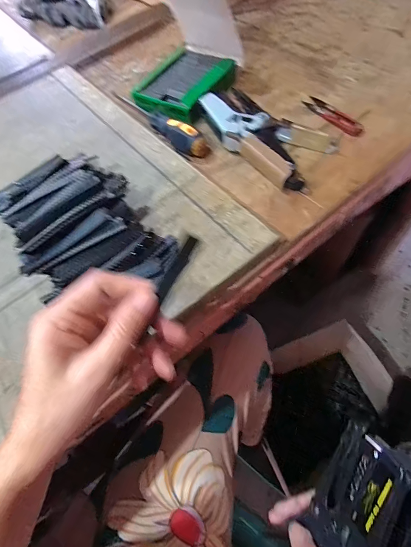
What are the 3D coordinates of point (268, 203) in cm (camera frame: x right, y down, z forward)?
(7.4, -8.3, 36.4)

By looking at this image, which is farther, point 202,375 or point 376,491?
point 202,375

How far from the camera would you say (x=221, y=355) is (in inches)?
16.06

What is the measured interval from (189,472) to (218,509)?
0.201 feet

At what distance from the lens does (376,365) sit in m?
0.78

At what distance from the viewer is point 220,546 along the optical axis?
361mm

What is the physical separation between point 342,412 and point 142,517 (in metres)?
0.76

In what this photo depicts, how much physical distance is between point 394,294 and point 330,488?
40.81 inches

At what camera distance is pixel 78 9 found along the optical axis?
2.133ft

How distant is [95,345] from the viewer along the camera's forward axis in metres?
0.20

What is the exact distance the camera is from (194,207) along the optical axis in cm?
34.4

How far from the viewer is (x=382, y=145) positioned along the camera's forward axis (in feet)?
1.26

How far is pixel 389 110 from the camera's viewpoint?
0.41 m

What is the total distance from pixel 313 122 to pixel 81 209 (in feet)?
1.07

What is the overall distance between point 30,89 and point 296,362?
35.73 inches

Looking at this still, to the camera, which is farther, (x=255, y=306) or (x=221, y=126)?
(x=255, y=306)

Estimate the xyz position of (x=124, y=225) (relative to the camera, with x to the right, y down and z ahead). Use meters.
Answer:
(-0.080, -0.047, 0.303)

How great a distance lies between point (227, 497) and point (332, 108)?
0.53 meters

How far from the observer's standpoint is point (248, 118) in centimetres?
39.8

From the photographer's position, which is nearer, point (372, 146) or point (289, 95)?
point (372, 146)

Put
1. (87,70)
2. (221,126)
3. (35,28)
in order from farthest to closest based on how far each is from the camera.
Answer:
(35,28)
(87,70)
(221,126)

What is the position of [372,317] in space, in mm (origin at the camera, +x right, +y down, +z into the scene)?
(583, 155, 1083)

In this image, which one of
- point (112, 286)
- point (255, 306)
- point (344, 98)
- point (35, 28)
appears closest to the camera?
point (112, 286)
